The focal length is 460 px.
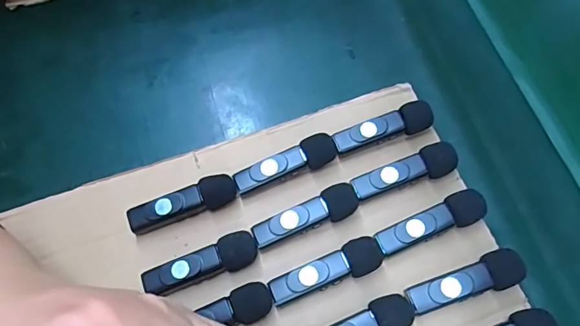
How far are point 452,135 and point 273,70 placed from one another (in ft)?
0.42

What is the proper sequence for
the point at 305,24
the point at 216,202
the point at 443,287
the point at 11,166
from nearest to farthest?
the point at 443,287
the point at 216,202
the point at 11,166
the point at 305,24

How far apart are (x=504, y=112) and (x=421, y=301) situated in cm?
14.6

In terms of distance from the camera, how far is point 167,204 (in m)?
0.27

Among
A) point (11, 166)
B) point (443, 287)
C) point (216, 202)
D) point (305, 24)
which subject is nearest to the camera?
point (443, 287)

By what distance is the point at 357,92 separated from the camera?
30.9 cm

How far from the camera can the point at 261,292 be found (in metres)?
0.25

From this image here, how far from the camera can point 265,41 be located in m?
0.34

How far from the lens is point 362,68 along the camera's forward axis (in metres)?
0.32

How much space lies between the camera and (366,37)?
1.077ft

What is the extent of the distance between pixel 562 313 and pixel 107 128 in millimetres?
301

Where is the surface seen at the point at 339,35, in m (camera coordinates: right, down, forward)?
(0.036, -0.092, 0.330)

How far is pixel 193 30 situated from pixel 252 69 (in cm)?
5.8

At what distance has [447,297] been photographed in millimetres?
238

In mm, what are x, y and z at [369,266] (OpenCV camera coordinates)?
(44, 57, 252)

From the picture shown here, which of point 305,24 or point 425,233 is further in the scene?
point 305,24

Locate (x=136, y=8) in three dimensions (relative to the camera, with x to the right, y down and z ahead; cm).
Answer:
(-11.9, -12.1, 35.7)

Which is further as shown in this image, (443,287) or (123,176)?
(123,176)

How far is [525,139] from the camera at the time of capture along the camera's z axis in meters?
0.30

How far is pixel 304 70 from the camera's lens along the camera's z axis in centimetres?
32.2

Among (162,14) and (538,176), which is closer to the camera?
(538,176)

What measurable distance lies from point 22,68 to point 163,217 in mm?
177
